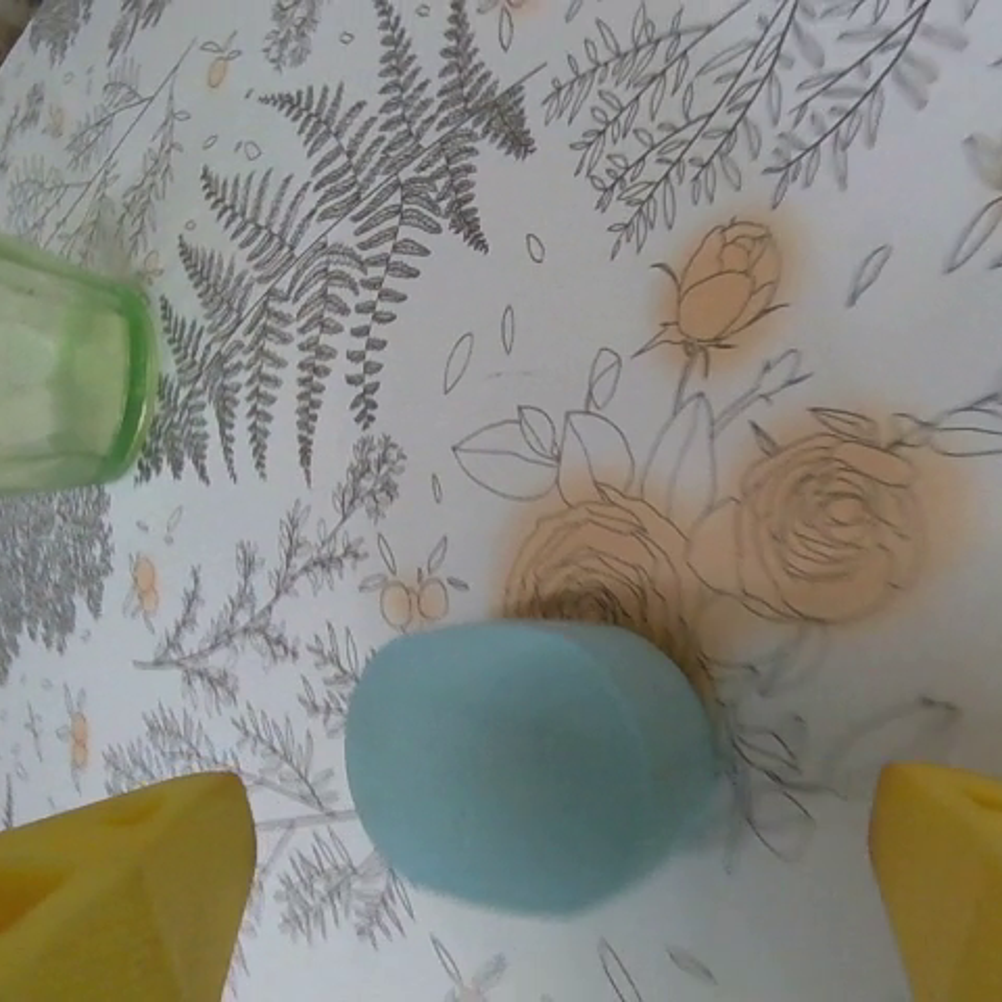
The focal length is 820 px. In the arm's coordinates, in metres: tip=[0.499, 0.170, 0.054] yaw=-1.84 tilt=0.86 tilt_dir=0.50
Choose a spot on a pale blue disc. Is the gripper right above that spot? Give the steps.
Pale blue disc: at (527, 765)
Going straight down, the gripper lands at: (621, 792)
Error right in the picture: about -0.015 m
Error up in the picture: about 0.002 m
Picture right, in the arm's axes = (cos(yaw), sin(yaw)) = (cos(-1.84), sin(-1.84)) = (-0.266, -0.964)
Picture up, in the arm's axes = (-sin(yaw), cos(yaw)) = (0.964, -0.266)
Move = error right * picture right + error up * picture up = -0.015 * (-0.266, -0.964) + 0.002 * (0.964, -0.266) = (0.006, 0.014) m
Goal = tip + move = (0.499, 0.170) + (0.006, 0.014) = (0.505, 0.184) m
Length of the move = sqrt(0.006^2 + 0.014^2) = 0.015 m
Lined up (within 0.02 m)? 0.015 < 0.02, so yes
